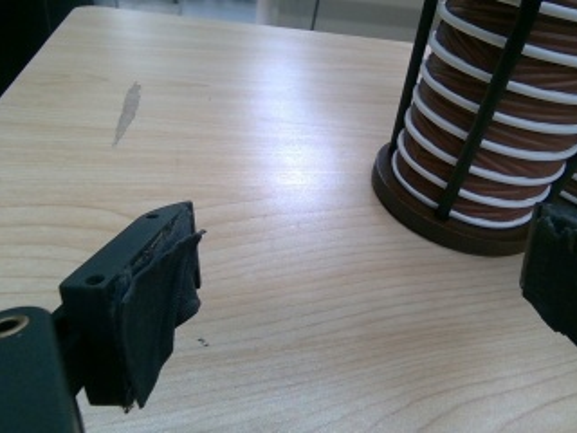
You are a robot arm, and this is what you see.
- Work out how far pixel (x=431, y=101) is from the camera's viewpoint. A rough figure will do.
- 18 centimeters.
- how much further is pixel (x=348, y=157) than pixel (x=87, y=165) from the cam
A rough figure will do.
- 4 centimeters.
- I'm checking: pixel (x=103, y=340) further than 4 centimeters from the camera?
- Yes.
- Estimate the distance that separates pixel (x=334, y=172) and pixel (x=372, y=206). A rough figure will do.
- 4 centimeters.
